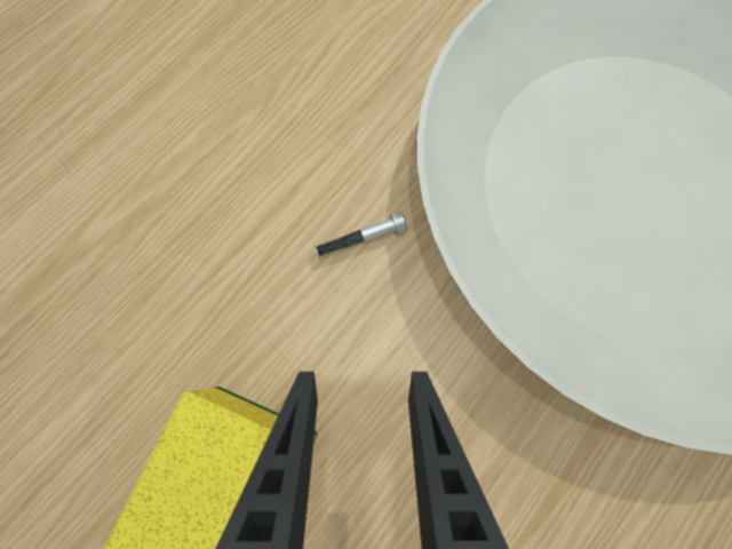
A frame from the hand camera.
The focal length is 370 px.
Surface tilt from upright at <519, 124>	90°
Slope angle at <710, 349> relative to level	34°
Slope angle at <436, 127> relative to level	44°
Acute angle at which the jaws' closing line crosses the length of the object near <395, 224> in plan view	21°
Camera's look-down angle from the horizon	77°
